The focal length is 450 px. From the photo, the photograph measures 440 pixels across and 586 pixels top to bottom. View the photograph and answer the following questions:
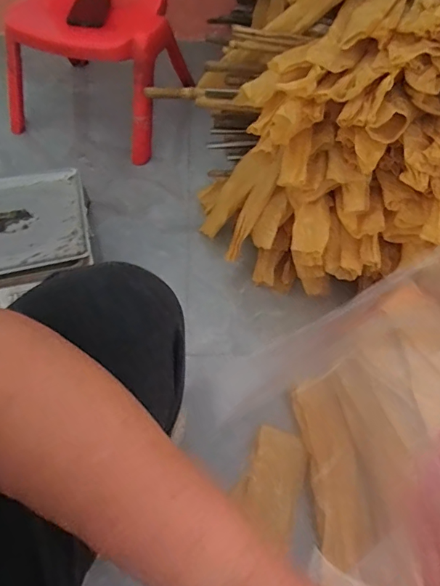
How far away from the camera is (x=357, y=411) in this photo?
0.732 meters

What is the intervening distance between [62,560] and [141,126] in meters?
0.869

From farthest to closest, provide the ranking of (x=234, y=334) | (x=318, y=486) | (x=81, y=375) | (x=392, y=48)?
(x=234, y=334)
(x=318, y=486)
(x=392, y=48)
(x=81, y=375)

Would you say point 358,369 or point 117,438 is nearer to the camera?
point 117,438

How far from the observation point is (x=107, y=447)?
25.4cm

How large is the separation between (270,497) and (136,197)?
67.1 cm

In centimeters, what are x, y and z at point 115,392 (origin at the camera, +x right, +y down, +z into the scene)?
(-6.0, 5.6, 27.5)

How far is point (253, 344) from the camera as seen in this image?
32.73 inches

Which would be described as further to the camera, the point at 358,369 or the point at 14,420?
the point at 358,369

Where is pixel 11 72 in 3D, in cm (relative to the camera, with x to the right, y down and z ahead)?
(-48.0, -51.0, 101.1)

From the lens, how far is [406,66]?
0.619m

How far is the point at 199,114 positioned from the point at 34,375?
106.3 centimetres

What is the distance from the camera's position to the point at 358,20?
0.727m

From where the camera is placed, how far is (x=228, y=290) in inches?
35.78

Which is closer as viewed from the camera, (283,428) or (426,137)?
(426,137)

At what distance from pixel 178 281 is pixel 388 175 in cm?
44.9

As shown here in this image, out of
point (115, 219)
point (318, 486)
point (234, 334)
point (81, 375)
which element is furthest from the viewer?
point (115, 219)

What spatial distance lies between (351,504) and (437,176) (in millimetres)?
499

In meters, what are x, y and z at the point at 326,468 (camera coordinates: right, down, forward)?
(0.163, 0.263, 0.727)

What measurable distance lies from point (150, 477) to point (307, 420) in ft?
1.788

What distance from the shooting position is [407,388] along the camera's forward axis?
70.7cm

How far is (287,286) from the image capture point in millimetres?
896

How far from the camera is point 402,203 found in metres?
0.697
